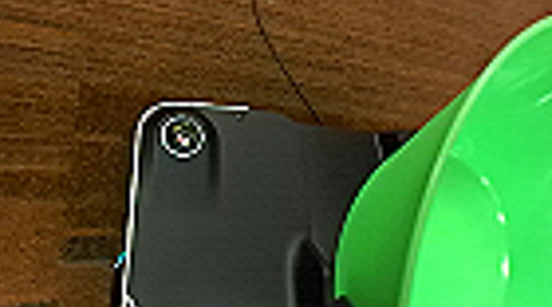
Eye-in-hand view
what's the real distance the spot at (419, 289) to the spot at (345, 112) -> 28 inches.
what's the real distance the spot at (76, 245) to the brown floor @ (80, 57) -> 14 inches.
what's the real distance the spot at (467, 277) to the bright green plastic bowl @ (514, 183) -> 2 inches.
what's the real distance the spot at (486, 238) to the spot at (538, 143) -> 2 inches.
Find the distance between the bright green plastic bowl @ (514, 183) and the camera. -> 7 inches.
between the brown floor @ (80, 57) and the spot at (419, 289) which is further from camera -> The brown floor @ (80, 57).
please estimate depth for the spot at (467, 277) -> 7 inches.
